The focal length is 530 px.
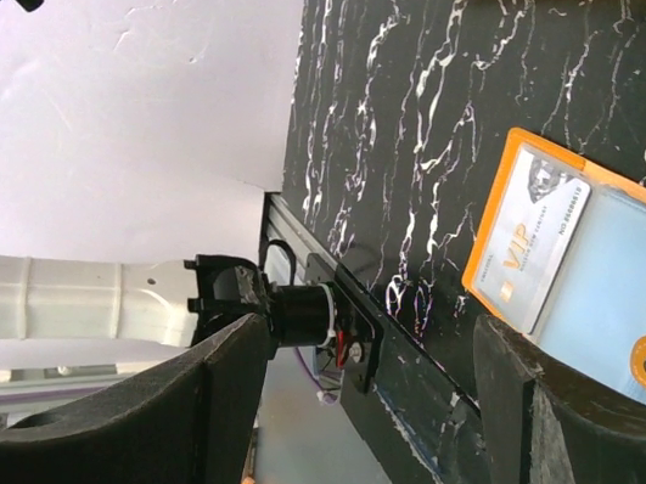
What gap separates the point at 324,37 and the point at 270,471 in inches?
23.91

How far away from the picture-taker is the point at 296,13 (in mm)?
719

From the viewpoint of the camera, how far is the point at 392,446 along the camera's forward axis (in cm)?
42.3

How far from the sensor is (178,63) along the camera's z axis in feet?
2.319

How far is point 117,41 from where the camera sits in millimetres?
682

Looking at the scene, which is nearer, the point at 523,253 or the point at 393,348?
the point at 523,253

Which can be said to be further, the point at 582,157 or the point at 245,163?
the point at 245,163

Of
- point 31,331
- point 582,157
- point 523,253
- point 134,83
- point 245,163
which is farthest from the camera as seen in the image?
point 245,163

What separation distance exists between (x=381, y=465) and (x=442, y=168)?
257 millimetres

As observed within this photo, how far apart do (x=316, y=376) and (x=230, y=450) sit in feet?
1.615

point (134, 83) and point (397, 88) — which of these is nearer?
point (397, 88)

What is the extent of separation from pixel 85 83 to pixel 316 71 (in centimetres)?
28.3

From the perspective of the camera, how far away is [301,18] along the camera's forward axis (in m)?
0.724

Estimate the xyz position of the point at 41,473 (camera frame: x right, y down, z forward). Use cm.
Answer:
(-2.8, 2.4, 5.7)

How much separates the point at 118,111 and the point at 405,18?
0.427m

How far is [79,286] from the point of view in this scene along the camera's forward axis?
43.7 cm

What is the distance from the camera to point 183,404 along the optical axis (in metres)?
0.092

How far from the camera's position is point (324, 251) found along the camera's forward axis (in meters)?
0.600

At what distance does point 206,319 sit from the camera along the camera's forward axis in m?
0.465

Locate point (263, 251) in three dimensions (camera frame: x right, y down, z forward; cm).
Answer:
(-8.8, 1.5, 83.2)

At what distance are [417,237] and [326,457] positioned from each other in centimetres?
29.9

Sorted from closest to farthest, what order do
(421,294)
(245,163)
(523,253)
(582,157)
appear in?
(582,157), (523,253), (421,294), (245,163)

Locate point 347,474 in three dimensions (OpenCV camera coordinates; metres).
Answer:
(0.025, 0.230, 0.512)
